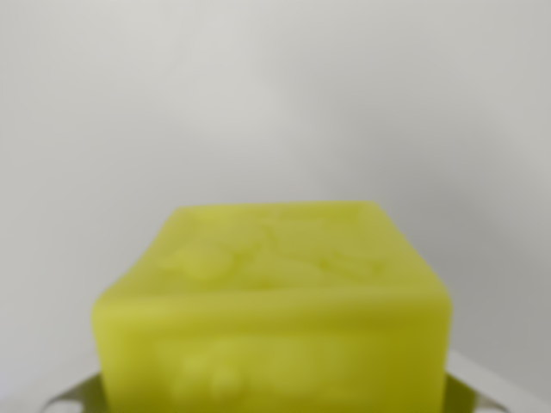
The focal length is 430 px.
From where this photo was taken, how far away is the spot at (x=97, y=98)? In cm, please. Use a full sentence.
The spot at (x=97, y=98) sits 30.4 cm from the camera.
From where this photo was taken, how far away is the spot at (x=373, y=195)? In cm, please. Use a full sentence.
The spot at (x=373, y=195) sits 32.6 cm from the camera.
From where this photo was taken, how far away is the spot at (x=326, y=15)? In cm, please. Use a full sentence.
The spot at (x=326, y=15) sits 29.0 cm from the camera.
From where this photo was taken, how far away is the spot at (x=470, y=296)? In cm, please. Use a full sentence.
The spot at (x=470, y=296) sits 34.9 cm from the camera.
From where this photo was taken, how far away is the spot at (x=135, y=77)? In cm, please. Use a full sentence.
The spot at (x=135, y=77) sits 30.1 cm from the camera.
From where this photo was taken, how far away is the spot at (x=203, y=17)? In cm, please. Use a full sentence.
The spot at (x=203, y=17) sits 29.0 cm from the camera.
